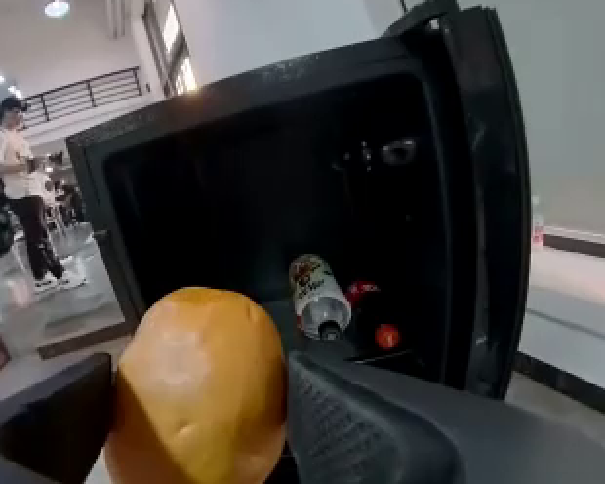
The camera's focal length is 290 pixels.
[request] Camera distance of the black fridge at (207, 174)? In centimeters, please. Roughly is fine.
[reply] Roughly 57 cm.
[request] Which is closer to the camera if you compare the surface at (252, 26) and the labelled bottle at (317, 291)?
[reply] I'd say the labelled bottle at (317, 291).
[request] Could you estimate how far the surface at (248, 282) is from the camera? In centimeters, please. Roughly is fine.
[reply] Around 66 cm.
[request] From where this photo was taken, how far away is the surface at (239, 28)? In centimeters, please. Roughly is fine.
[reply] The surface at (239, 28) sits about 201 cm away.
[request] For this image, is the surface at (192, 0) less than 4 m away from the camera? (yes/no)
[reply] Yes
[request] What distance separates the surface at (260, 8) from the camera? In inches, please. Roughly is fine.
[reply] About 67 in from the camera.
